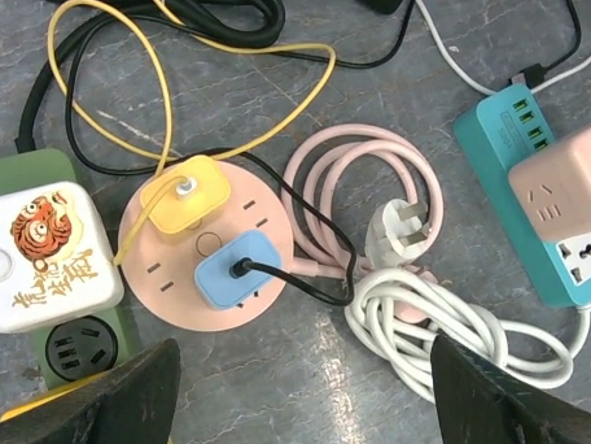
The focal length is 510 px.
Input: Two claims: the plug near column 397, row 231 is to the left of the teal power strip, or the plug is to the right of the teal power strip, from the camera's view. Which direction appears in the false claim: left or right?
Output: Right.
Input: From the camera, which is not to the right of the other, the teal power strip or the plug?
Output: The plug.
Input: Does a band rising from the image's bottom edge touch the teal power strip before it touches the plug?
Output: No.
